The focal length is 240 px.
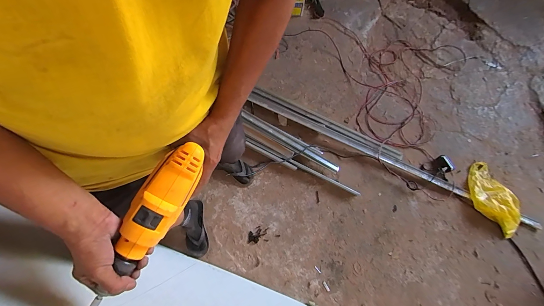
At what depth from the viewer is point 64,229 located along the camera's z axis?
29.8cm

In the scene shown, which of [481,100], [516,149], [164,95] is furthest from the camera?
[481,100]

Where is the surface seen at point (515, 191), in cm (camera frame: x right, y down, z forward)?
(124.6, 19.6, 124.6)

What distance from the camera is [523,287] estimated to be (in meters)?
1.05

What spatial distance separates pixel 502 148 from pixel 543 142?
254 mm

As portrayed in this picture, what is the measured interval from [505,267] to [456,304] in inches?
11.94

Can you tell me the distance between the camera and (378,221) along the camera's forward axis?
3.844 feet

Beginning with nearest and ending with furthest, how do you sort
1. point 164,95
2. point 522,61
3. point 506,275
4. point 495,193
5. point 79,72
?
point 79,72 < point 164,95 < point 506,275 < point 495,193 < point 522,61

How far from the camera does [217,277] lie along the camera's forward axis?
1.00 metres

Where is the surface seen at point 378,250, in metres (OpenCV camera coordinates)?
(0.490, 0.450, 1.115)

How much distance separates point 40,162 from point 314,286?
1.05 metres

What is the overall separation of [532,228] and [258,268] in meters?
1.31

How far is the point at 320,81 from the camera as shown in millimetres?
1427

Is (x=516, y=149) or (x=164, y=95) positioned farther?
(x=516, y=149)

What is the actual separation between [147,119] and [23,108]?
98mm

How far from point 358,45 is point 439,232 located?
1144 millimetres

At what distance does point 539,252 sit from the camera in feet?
3.70

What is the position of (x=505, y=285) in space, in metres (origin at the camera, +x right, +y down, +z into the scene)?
(1.024, 0.581, 1.065)

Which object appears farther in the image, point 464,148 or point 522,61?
point 522,61

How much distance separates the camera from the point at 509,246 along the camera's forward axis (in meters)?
1.13

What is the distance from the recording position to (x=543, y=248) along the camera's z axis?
1.13 m

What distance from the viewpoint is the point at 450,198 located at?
1.21 m

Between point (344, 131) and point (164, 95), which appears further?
point (344, 131)
